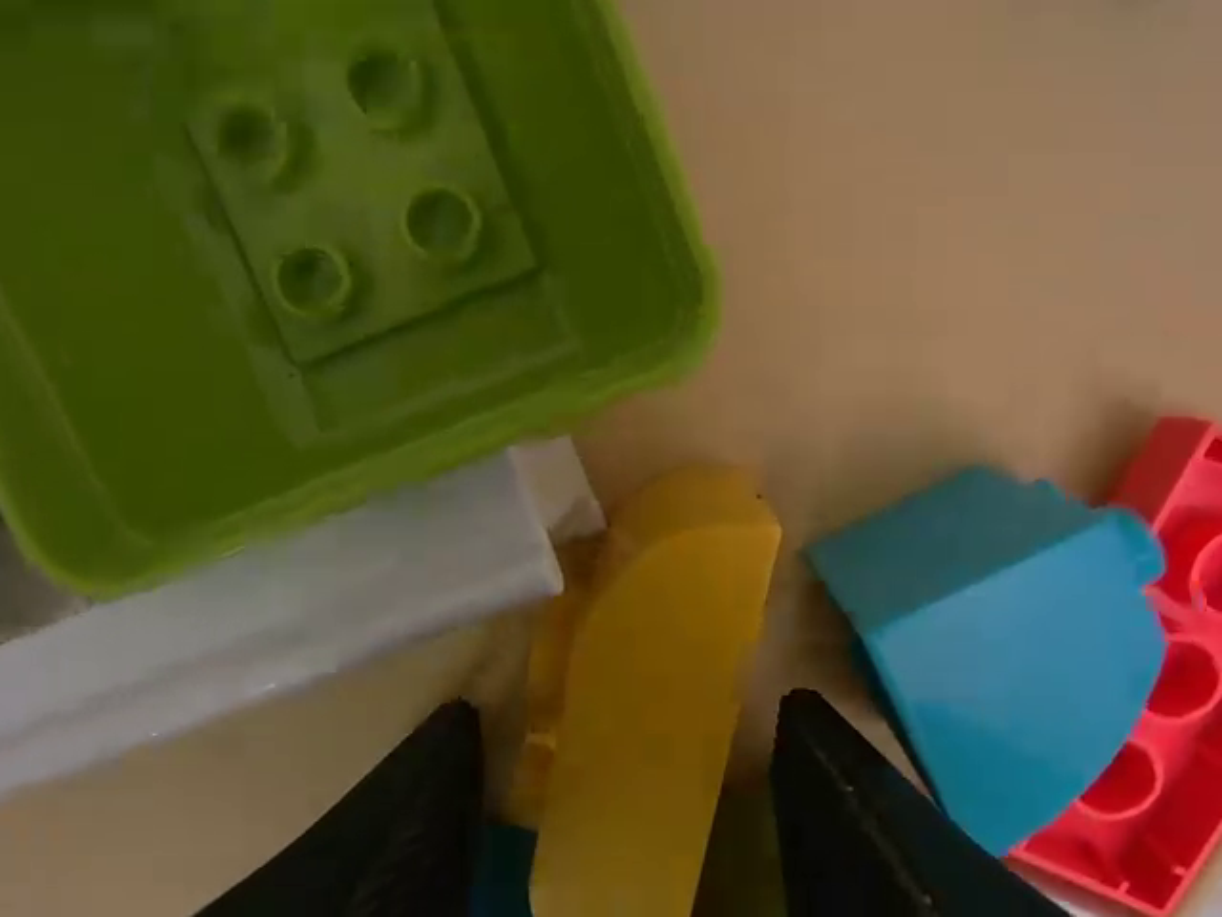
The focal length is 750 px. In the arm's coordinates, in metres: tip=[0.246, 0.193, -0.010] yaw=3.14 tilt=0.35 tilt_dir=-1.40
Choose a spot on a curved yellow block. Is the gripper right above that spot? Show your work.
Curved yellow block: pixel (659, 669)
Spot straight below the gripper: (631, 736)
Offset right in the image ≈ 0.004 m
Offset up in the image ≈ 0.013 m
Image right, in the arm's axes = (cos(yaw), sin(yaw)) = (cos(3.14), sin(3.14)) = (-1.000, 0.002)
Image up, in the arm's axes = (-sin(yaw), cos(yaw)) = (-0.002, -1.000)
Move = offset right * image right + offset up * image up = 0.004 * (-1.000, 0.002) + 0.013 * (-0.002, -1.000) = (-0.004, -0.013) m
Goal = tip + move = (0.246, 0.193) + (-0.004, -0.013) = (0.242, 0.180) m
Distance to move = sqrt((-0.004)^2 + (-0.013)^2) = 0.014 m
Lined up (within 0.02 m)? 0.014 < 0.02, so yes
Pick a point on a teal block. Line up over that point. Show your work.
Teal block: pixel (1003, 640)
Spot straight below the gripper: (631, 736)
Offset right in the image ≈ 0.041 m
Offset up in the image ≈ 0.016 m
Image right, in the arm's axes = (cos(yaw), sin(yaw)) = (cos(3.14), sin(3.14)) = (-1.000, 0.002)
Image up, in the arm's axes = (-sin(yaw), cos(yaw)) = (-0.002, -1.000)
Move = offset right * image right + offset up * image up = 0.041 * (-1.000, 0.002) + 0.016 * (-0.002, -1.000) = (-0.041, -0.016) m
Goal = tip + move = (0.246, 0.193) + (-0.041, -0.016) = (0.205, 0.177) m
Distance to move = sqrt((-0.041)^2 + (-0.016)^2) = 0.044 m
Lined up already (within 0.02 m)? 0.044 >= 0.02, so no
